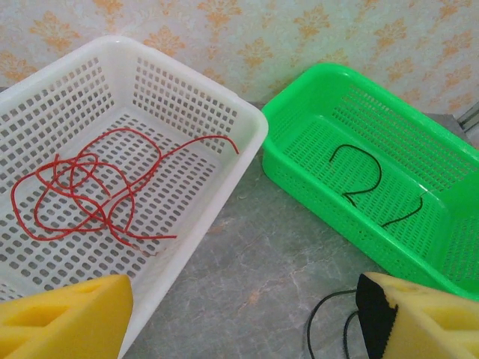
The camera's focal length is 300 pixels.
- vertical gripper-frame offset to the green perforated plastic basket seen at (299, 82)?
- up: 1.0 centimeters
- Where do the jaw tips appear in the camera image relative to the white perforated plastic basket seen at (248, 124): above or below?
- below
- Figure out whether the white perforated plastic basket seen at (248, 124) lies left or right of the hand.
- right
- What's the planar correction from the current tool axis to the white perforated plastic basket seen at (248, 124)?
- right: 1.0 centimeters, then down: 3.3 centimeters
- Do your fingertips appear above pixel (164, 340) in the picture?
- yes
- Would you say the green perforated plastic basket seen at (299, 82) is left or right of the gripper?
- right
